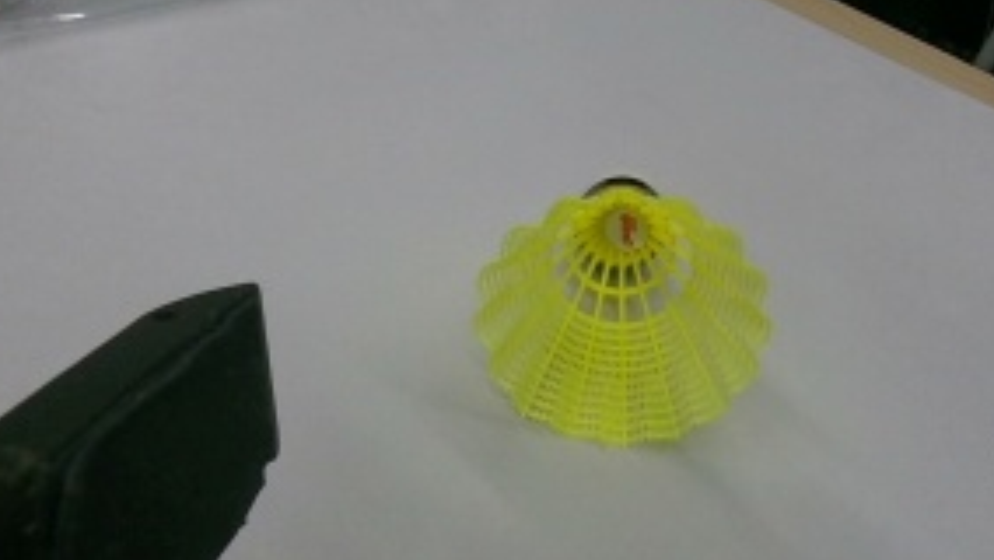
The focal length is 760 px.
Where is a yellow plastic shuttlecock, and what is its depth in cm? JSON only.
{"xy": [621, 323], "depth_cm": 20.0}
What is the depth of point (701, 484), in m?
0.179
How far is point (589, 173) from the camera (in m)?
0.260
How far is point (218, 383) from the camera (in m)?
0.075
